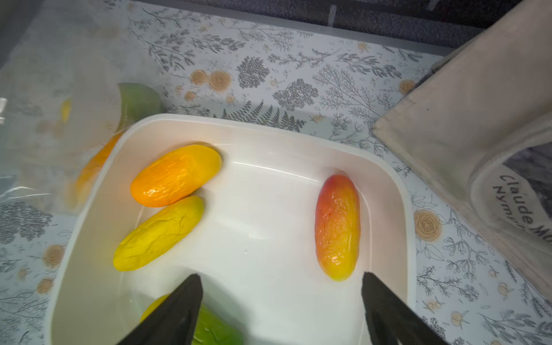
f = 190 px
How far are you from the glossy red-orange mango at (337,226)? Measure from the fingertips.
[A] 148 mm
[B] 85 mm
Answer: [A]
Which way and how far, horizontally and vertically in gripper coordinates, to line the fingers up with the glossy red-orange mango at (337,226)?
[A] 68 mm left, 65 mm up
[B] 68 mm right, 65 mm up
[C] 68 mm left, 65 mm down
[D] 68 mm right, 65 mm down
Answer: [D]
